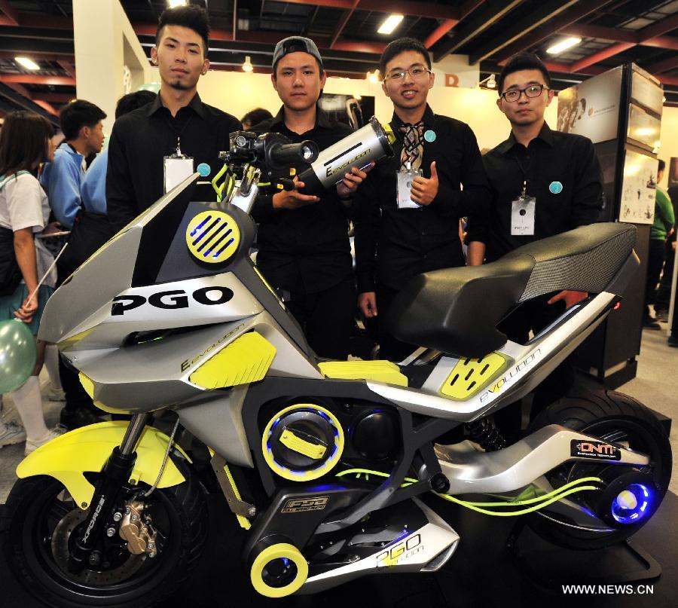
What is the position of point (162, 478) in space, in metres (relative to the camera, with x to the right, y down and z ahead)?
(-0.46, 0.45, 1.40)

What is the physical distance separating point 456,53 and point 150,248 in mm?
10336

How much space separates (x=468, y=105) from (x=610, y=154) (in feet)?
13.5

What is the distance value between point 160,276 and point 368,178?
1.06m

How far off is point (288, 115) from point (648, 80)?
2.96 m

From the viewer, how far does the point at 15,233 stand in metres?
2.46

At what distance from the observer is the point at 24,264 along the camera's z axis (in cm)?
247

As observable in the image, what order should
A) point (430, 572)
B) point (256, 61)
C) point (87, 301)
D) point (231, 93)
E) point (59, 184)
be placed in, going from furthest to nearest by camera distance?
point (256, 61) → point (231, 93) → point (59, 184) → point (430, 572) → point (87, 301)

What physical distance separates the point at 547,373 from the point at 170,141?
4.88ft

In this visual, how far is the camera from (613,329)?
3639mm

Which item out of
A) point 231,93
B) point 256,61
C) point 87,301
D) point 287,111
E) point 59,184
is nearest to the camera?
point 87,301

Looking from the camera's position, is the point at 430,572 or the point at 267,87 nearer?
the point at 430,572

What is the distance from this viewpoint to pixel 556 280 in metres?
1.46

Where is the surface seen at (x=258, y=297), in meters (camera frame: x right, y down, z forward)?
(-0.20, -0.01, 1.34)

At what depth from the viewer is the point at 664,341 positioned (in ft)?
17.5

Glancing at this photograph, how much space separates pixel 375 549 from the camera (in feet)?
4.58

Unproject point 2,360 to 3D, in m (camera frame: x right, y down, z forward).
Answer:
(-1.16, 0.20, 1.88)

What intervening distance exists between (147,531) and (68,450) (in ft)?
0.96

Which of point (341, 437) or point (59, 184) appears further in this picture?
point (59, 184)

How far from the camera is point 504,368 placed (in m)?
1.48

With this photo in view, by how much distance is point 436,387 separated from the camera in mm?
1506

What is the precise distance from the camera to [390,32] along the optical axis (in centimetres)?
944
